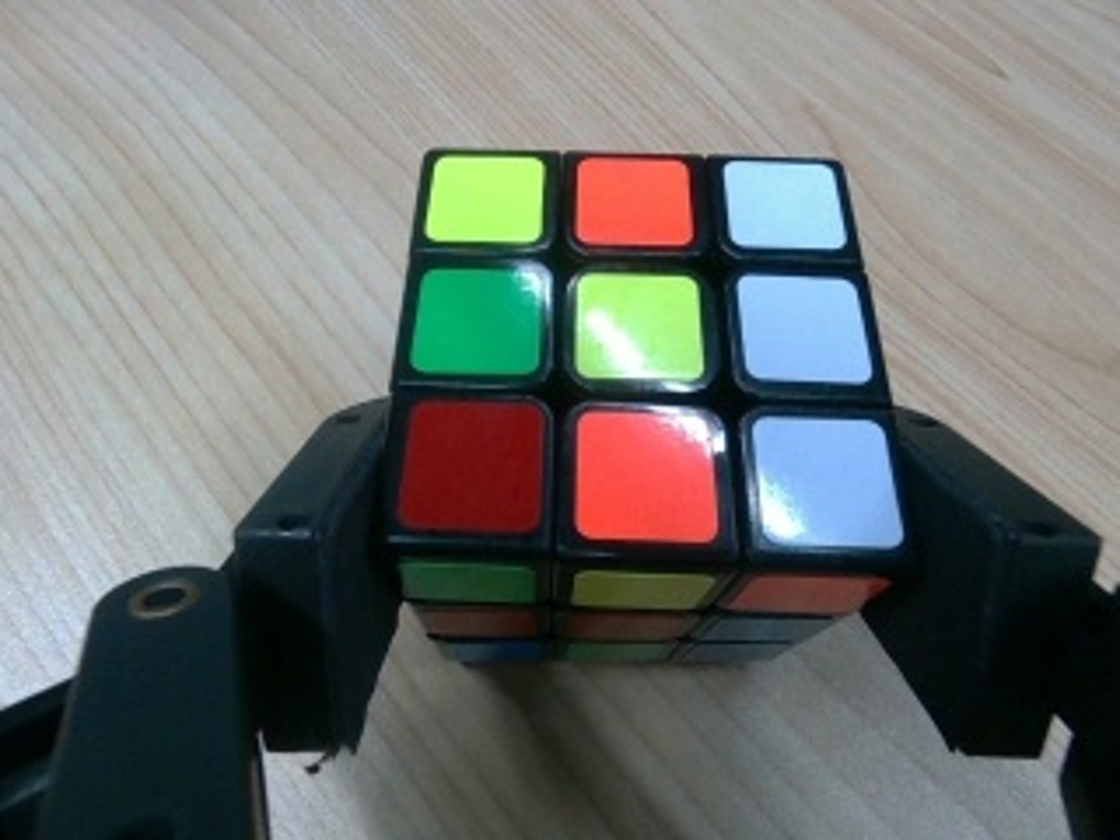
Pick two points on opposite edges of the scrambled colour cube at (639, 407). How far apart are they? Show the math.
Physical size ≈ 4.8 cm
Edge pixels: (393, 407), (890, 407)
Size in the image = 890 − 393 = 497 px
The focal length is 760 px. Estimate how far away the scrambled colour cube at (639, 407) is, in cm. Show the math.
Depth = focal length × physical size / size in the image = 760 × 4.8 / 497 = 7.3 cm
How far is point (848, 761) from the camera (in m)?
0.127
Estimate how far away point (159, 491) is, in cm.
13.8
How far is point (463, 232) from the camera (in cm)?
8.1
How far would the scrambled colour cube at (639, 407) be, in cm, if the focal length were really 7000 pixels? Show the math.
Depth = focal length × physical size / size in the image = 7000 × 4.8 / 497 = 67.6 cm
